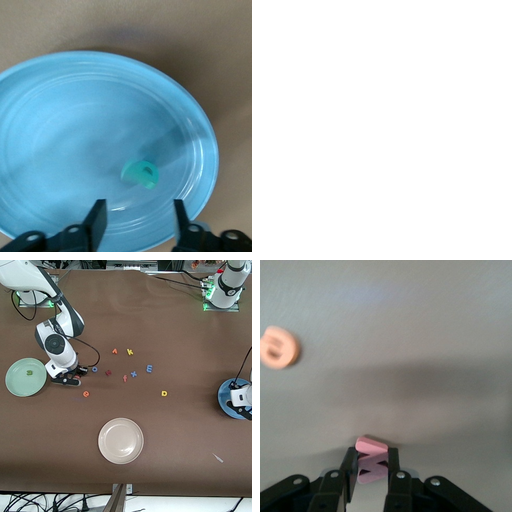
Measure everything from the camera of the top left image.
Is the blue plate near 44,119 located at the right of the gripper, in this picture? (yes/no) Answer: no
Gripper frame: the blue plate near 44,119's up/down offset from the tool axis? Answer in a sentence. Answer: Seen from the wrist camera, the blue plate near 44,119 sits off the gripper axis vertically, at 7.2 cm up.
